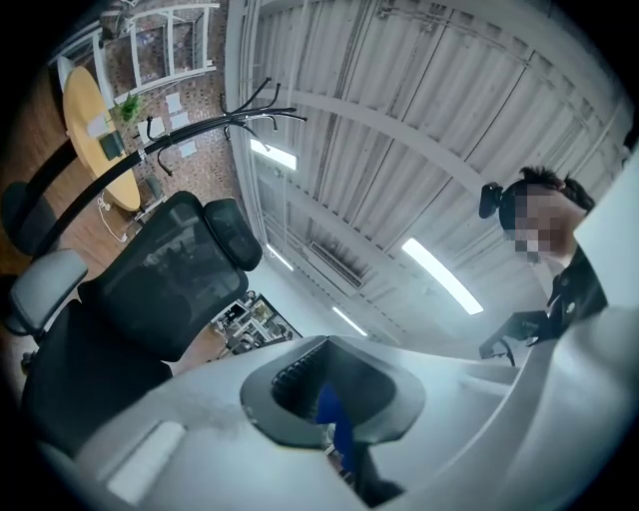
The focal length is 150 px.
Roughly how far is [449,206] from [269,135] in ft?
8.842

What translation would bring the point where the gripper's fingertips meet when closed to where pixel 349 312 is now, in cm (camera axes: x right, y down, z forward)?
(67.8, 134.7, 351.6)

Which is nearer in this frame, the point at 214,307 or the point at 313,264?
the point at 214,307

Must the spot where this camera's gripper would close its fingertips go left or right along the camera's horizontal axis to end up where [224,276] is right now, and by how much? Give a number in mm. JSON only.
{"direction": "left", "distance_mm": 409}

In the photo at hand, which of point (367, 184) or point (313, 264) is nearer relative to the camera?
point (367, 184)

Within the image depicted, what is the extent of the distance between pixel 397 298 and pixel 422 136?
2.500m

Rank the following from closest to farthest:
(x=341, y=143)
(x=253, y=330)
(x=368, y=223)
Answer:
(x=341, y=143), (x=368, y=223), (x=253, y=330)

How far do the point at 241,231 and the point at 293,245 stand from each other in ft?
9.312

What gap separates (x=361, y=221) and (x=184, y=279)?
2.100 meters

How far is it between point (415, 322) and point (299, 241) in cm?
298.5

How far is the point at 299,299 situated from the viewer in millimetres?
3950

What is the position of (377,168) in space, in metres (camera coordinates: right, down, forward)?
(0.623, -1.008, 1.501)

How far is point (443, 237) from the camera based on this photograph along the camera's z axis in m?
1.436

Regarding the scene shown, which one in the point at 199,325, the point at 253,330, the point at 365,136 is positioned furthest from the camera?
the point at 253,330

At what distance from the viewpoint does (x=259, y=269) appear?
4149mm

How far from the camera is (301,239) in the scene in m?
3.379

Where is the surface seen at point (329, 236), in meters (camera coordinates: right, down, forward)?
(0.139, -0.399, 2.798)

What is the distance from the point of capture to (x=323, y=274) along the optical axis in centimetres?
326.7

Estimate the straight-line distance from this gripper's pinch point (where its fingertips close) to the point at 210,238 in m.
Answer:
0.580

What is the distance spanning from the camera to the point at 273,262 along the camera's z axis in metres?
4.237

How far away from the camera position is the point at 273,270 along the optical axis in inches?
163.96

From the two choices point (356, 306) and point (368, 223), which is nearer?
point (368, 223)

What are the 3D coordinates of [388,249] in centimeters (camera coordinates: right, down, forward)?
(96.8, -12.1, 209.6)

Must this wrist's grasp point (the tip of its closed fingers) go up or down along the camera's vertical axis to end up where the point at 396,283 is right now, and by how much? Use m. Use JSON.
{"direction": "down", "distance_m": 0.337}

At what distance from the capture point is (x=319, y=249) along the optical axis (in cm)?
292.9

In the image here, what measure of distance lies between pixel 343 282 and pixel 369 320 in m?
1.266

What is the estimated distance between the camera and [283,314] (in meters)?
3.779
